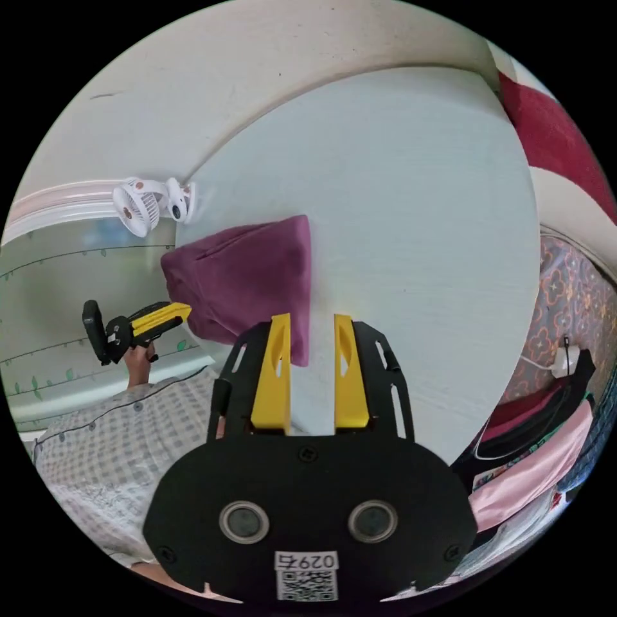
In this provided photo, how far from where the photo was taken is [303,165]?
0.655 feet

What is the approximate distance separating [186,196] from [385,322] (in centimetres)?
66.4

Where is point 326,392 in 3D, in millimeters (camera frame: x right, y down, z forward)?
(25, 116, 249)

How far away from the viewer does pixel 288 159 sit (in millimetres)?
212

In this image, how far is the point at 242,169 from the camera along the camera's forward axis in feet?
0.92

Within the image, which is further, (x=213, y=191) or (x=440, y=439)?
(x=213, y=191)

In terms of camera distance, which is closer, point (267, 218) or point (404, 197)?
point (404, 197)

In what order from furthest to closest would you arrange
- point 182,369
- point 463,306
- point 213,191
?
1. point 182,369
2. point 213,191
3. point 463,306

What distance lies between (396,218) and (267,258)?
17.3 centimetres

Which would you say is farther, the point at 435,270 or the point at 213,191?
the point at 213,191

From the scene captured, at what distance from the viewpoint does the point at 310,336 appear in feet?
0.81

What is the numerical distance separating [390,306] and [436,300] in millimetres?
47

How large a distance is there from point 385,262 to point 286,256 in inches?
4.79

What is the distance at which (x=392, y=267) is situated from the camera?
16.5cm

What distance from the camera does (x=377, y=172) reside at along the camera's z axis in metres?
0.15

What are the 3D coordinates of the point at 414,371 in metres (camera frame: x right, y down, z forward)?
(0.113, 0.062, 0.166)

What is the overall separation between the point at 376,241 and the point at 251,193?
0.25m

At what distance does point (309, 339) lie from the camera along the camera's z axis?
24.9 centimetres

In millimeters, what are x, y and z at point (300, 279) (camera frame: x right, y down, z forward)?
(-11, -43, 219)

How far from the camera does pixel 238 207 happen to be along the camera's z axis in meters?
0.30

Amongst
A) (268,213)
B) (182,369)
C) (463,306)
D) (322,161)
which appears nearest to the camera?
(463,306)

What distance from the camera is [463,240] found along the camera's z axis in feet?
0.38

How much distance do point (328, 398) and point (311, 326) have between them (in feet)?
0.37
